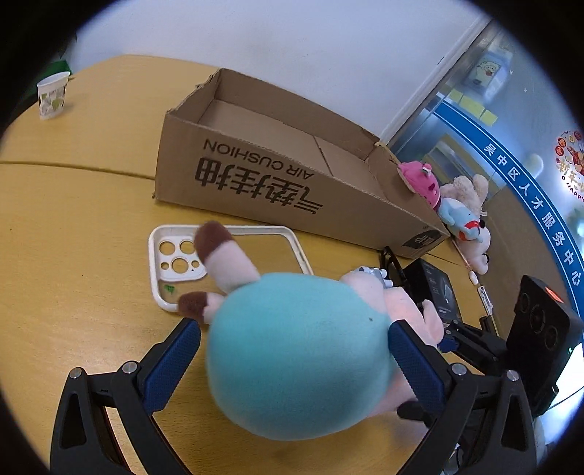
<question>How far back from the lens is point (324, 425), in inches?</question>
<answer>About 3.5 inches from the camera.</answer>
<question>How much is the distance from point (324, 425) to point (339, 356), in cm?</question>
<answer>Somewhere around 4.2 centimeters.</answer>
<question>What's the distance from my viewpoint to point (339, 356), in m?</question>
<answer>I'd estimate 0.094 meters.</answer>
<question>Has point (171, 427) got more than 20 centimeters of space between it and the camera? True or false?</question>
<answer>False.</answer>
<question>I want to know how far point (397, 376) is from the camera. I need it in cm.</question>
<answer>Close to 10.7 centimeters.</answer>
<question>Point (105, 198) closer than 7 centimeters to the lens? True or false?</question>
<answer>False.</answer>
